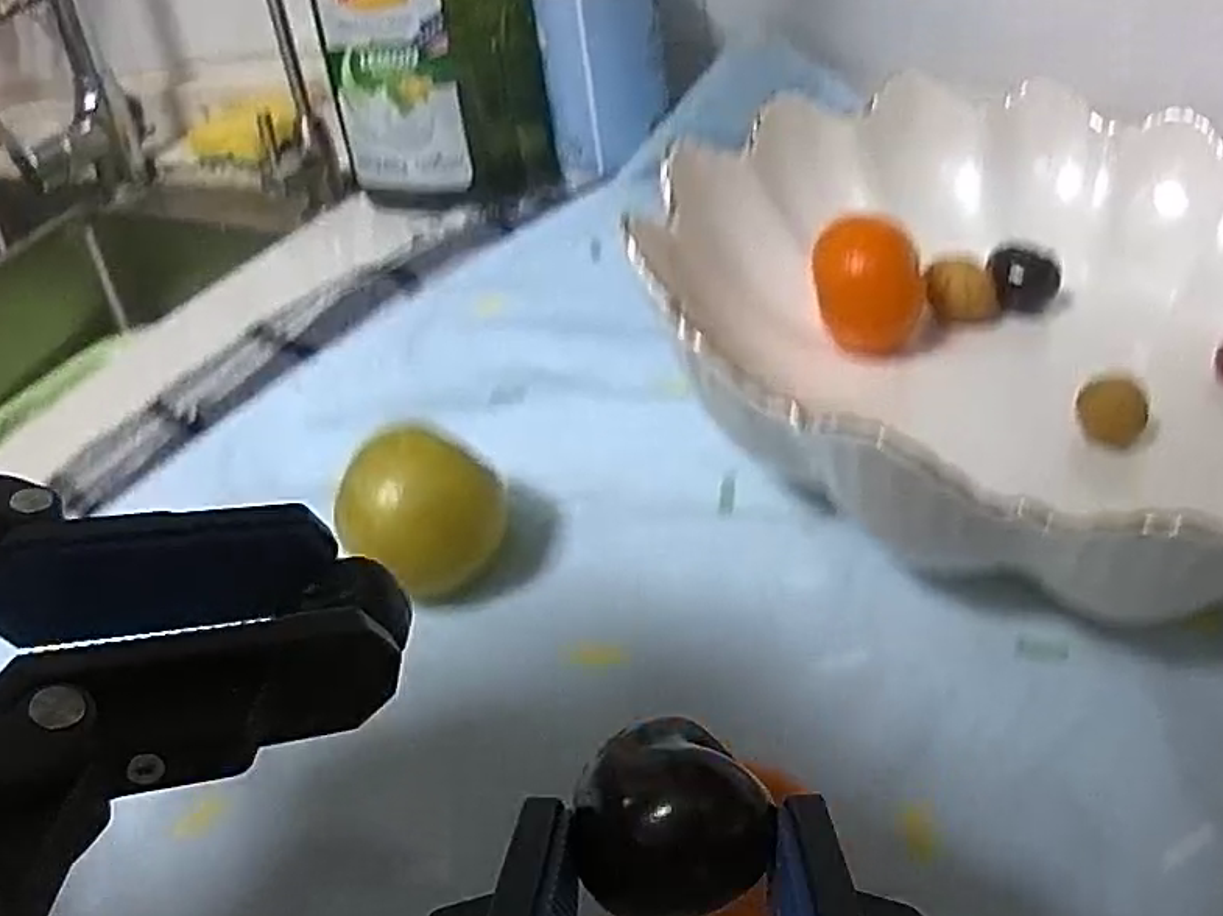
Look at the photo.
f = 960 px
From the image, the width of the bigger dark plum is estimated at 1.0 inches.
Seen from the camera, the bigger dark plum lies at a depth of 4.3 inches.
